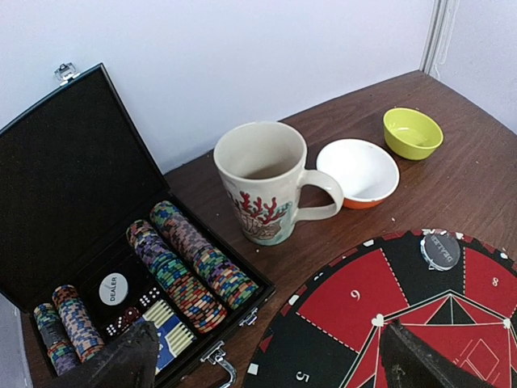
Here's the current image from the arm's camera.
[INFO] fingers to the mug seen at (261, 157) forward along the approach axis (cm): 25.0
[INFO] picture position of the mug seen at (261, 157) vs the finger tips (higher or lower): higher
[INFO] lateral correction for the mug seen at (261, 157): left
